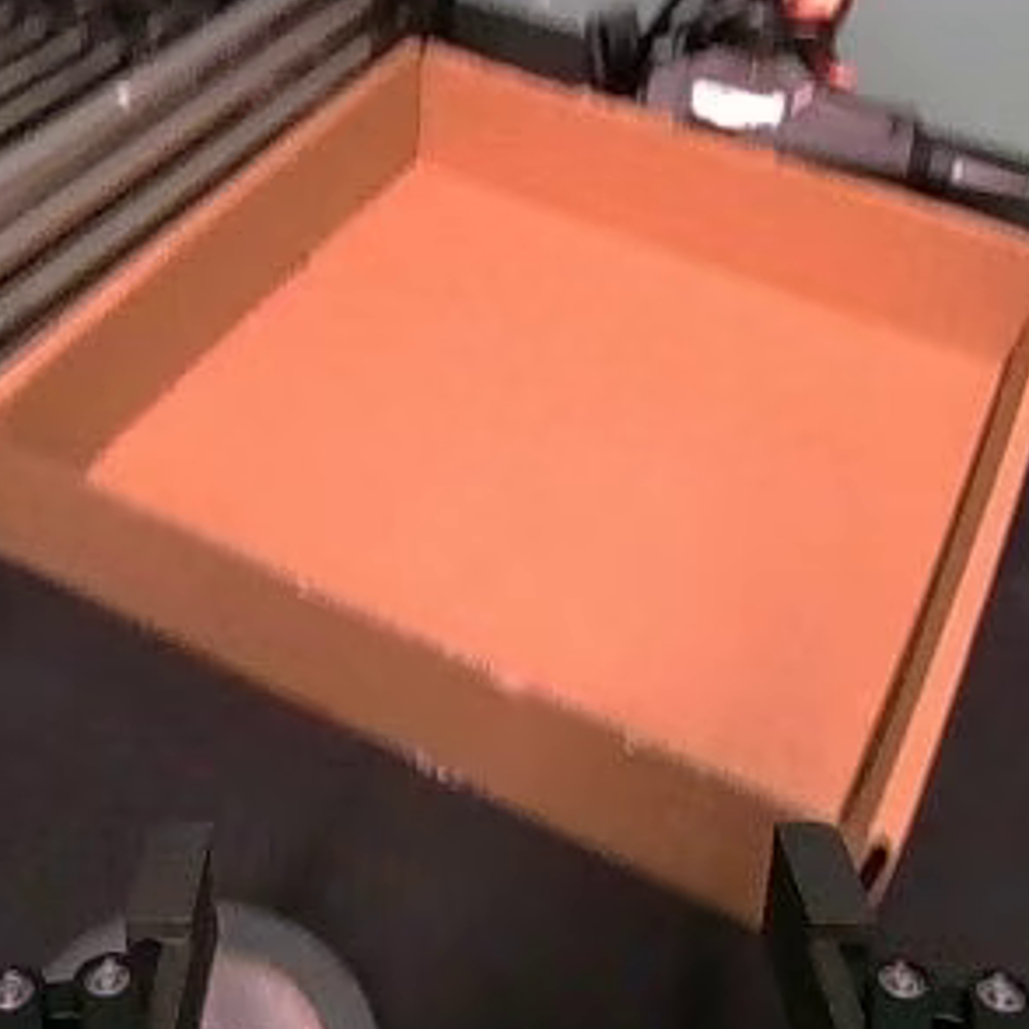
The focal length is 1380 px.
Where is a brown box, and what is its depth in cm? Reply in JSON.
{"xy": [565, 432], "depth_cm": 35.0}
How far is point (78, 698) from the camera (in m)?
0.283
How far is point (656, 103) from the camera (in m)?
0.437
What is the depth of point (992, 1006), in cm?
15.1
